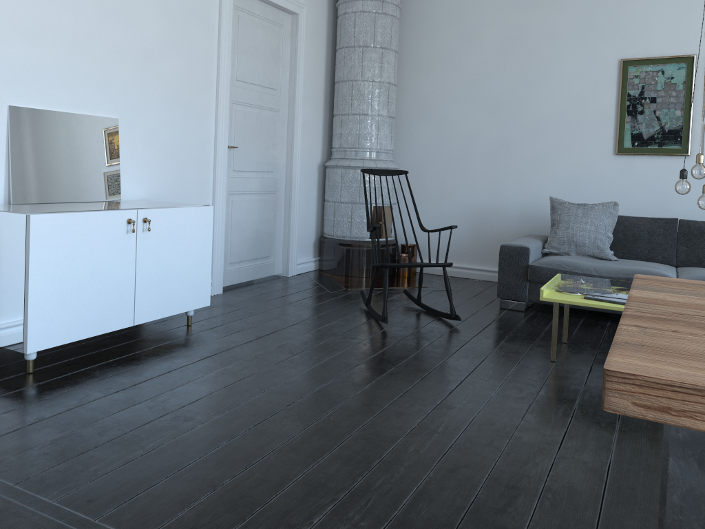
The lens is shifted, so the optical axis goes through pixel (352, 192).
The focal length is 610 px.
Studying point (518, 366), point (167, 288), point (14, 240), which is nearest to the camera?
point (14, 240)

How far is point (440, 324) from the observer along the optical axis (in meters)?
3.98

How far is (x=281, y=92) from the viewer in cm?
535

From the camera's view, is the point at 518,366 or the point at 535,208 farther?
the point at 535,208

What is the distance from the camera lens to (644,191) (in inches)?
201

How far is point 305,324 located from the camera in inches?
151

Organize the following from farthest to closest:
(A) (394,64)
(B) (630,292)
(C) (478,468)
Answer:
1. (A) (394,64)
2. (C) (478,468)
3. (B) (630,292)

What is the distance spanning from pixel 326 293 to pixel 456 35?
2808mm

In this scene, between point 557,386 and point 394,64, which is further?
point 394,64

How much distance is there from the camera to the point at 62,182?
335cm

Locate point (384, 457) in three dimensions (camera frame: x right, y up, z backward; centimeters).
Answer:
(11, -92, -210)

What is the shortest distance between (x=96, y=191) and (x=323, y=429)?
2.07 metres

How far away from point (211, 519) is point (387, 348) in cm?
180

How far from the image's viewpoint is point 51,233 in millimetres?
2724

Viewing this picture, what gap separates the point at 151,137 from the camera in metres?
3.96

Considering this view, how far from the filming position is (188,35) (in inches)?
166

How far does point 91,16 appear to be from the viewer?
11.5ft

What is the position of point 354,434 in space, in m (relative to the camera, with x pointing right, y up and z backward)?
(0.01, -0.90, -2.26)

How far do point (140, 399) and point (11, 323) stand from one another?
72cm

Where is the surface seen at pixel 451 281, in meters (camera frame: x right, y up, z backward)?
(0.92, -0.83, -5.62)

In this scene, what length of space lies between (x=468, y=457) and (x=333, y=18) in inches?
186

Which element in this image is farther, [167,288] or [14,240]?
[167,288]

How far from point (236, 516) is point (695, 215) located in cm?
455
